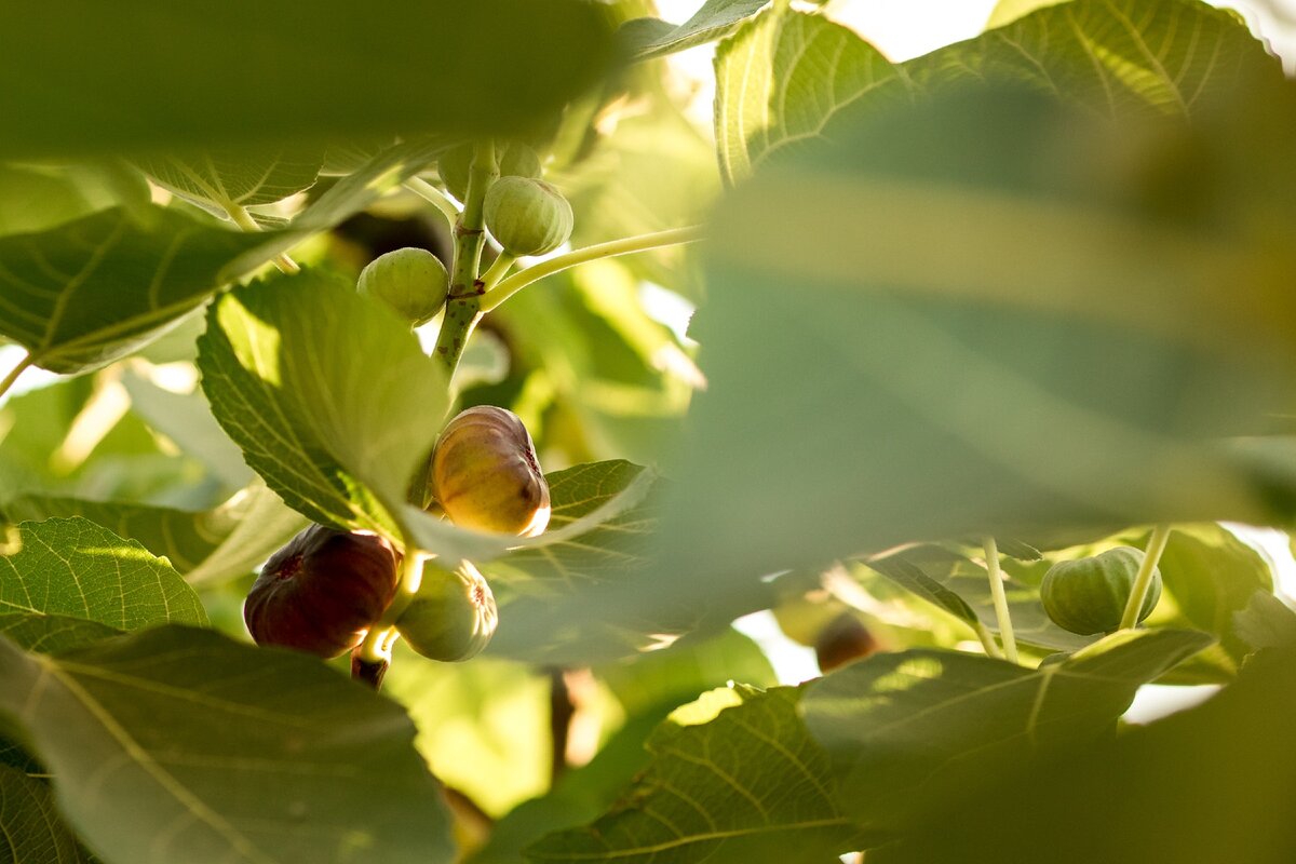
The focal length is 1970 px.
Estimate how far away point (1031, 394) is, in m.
0.34
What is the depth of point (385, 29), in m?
0.31
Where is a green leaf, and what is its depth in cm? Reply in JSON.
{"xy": [970, 715], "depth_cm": 50.7}
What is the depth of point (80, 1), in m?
0.31
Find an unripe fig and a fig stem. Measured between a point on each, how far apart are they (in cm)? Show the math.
Unripe fig: pixel (322, 591), depth: about 52.0 cm
Fig stem: pixel (467, 260), depth: about 56.7 cm
Offset in the image plane: about 9.7 cm
Depth offset = 56.7 - 52.0 = 4.7 cm
Straight-line distance = sqrt(offset in the image plane^2 + depth offset^2) = sqrt(9.7^2 + 4.7^2) = 10.8 cm
